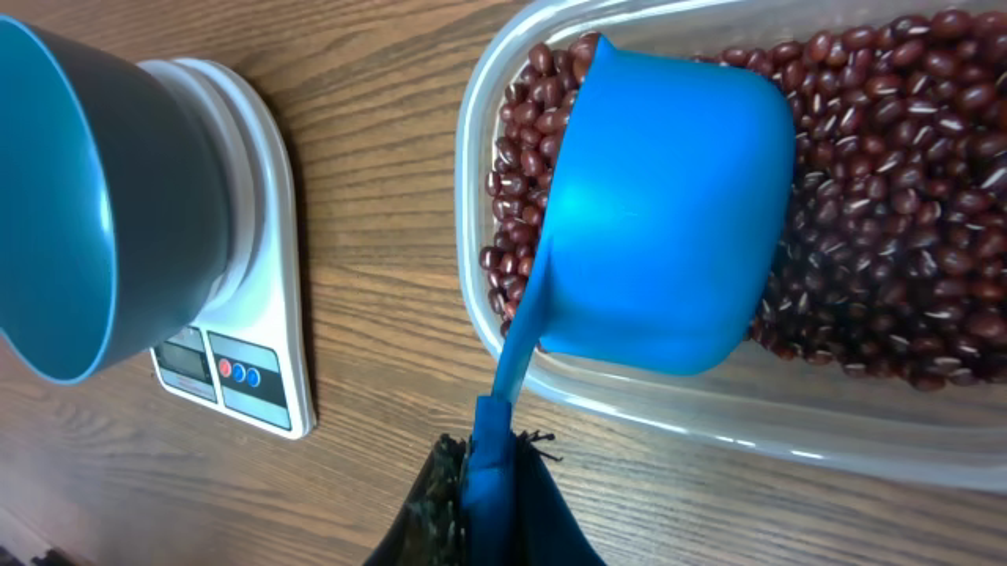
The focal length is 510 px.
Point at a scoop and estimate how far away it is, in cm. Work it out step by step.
Location: (672, 173)
Opposite edges: (548, 213), (767, 277)
Size in pixels = √((767 − 548)² + (277 − 213)²) = 228 px
Actual size ≈ 5.1 cm
Distance = focal length × actual size ÷ size in pixels = 510 × 5.1 ÷ 228 = 11.4 cm
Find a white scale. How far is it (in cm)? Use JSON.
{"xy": [232, 367], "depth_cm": 31.8}
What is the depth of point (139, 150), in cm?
20.7
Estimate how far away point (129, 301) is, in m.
0.208
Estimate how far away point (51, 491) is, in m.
0.559
